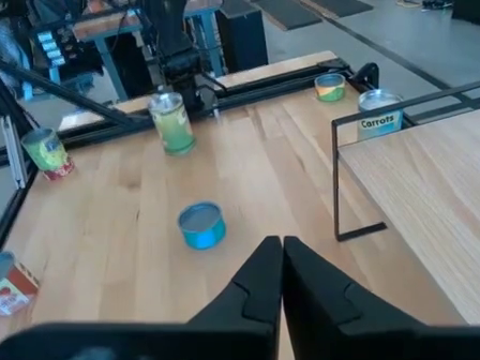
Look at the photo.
Judging sizes from this photo as if everything were the same distance away, would you underestimate or overestimate the size of the green-labelled can at pixel <166, 106> relative to the red-labelled can at pixel <2, 284>? underestimate
Suppose the red-labelled can at pixel <2, 284> is centered in the frame; which way should the camera turn to center the green-labelled can at pixel <166, 106> instead, right or left? right
If the red-labelled can at pixel <2, 284> is dragged toward the teal can at pixel <199, 221>, which side of the red-labelled can at pixel <2, 284> trails, left or right? left
If pixel rows were numbered from the bottom of the photo upward, which of the green-labelled can at pixel <166, 106> or the teal can at pixel <199, 221> would sit on a lower-numbered row? the teal can
Imagine walking toward the camera from a point far beyond both objects along its line of sight. Which would you reach second, the red-labelled can at pixel <2, 284> or the green-labelled can at pixel <166, 106>? the red-labelled can
With image rows numbered from the top starting at zero, is the row number of the green-labelled can at pixel <166, 106> larger than that of the teal can at pixel <199, 221>? no
